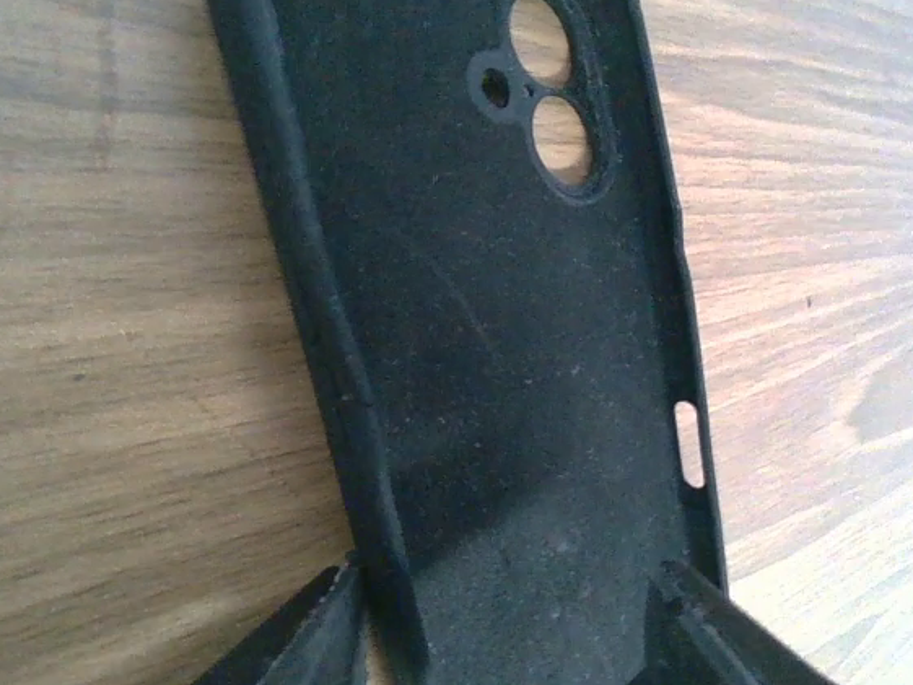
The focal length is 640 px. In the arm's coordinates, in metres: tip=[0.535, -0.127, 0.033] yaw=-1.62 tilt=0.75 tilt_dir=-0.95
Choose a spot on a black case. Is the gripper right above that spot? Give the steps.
Black case: pixel (495, 311)
Spot straight below the gripper: (463, 583)
Offset right in the picture ≈ 0.007 m
Offset up in the picture ≈ 0.045 m
Picture right, in the arm's axes = (cos(yaw), sin(yaw)) = (cos(-1.62), sin(-1.62)) = (-0.049, -0.999)
Picture up, in the arm's axes = (-sin(yaw), cos(yaw)) = (0.999, -0.049)
Move = offset right × picture right + offset up × picture up = 0.007 × (-0.049, -0.999) + 0.045 × (0.999, -0.049) = (0.045, -0.009) m
Target = tip + move = (0.535, -0.127) + (0.045, -0.009) = (0.580, -0.136) m
Distance to move = √(0.045² + (-0.009)²) = 0.046 m
Lined up (within 0.02 m)? 0.046 ≥ 0.02, so no
